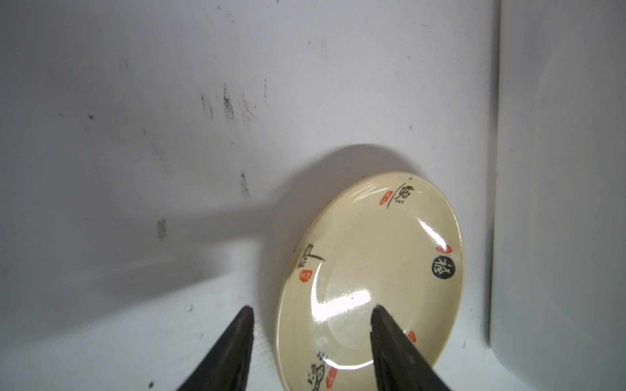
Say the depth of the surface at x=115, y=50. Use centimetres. It's roughly 8.6 centimetres from the lens.
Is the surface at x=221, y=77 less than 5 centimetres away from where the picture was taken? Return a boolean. false
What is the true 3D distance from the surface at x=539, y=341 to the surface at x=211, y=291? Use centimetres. ~26.0 centimetres
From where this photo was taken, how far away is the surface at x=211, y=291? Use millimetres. Estimated at 110 millimetres.
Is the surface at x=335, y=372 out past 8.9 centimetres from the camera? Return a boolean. true
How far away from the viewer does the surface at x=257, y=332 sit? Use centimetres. Its depth is about 12.2 centimetres.
